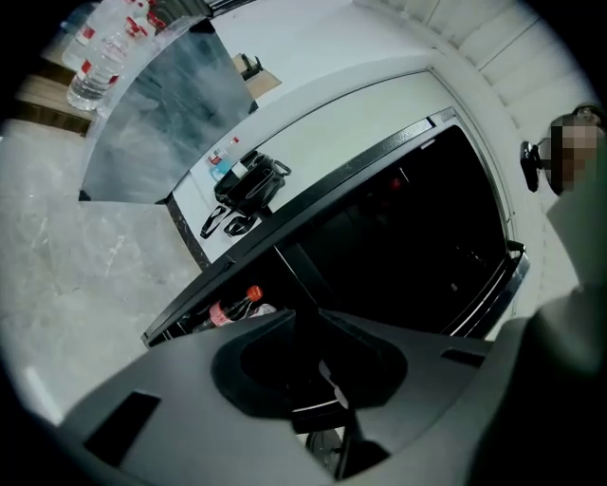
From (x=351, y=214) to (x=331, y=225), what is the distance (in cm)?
7.9

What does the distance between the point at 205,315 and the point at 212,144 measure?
816mm

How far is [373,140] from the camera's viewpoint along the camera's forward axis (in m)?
0.748

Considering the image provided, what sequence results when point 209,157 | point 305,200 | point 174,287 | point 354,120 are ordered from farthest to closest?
point 354,120 → point 209,157 → point 174,287 → point 305,200

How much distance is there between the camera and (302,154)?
79.8cm

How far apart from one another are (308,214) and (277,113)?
0.878 m

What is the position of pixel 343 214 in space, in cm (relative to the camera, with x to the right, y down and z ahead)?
(13.4, -9.4, 48.4)

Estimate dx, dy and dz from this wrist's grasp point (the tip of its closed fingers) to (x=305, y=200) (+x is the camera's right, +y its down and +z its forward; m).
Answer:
(-0.007, -0.105, 0.066)

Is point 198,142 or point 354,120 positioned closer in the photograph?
point 198,142

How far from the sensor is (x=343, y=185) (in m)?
0.170

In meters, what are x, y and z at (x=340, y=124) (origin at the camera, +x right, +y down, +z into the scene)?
(0.229, -0.756, 0.756)

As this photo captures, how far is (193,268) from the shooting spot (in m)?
0.683

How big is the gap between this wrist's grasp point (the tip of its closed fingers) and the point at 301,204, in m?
0.122

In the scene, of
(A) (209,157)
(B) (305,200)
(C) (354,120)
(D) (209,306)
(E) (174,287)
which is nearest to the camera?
(B) (305,200)

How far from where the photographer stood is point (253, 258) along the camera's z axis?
0.189m

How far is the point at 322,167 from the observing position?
0.796m

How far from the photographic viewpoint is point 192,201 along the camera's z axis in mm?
675

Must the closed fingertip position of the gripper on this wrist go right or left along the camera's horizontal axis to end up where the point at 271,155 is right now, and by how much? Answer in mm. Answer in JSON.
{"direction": "left", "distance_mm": 222}

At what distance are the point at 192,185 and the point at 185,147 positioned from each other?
22.6 centimetres

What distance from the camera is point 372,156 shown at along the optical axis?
6.45 inches

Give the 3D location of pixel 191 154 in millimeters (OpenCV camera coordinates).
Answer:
(-593, -456, 554)

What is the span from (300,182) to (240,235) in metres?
0.460

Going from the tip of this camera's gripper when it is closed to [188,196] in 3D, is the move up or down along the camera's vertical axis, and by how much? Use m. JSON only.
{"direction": "up", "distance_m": 0.315}

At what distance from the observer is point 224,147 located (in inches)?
25.45

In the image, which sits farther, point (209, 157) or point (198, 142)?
point (209, 157)

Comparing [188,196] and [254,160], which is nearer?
[254,160]

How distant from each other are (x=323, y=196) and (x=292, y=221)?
0.050 m
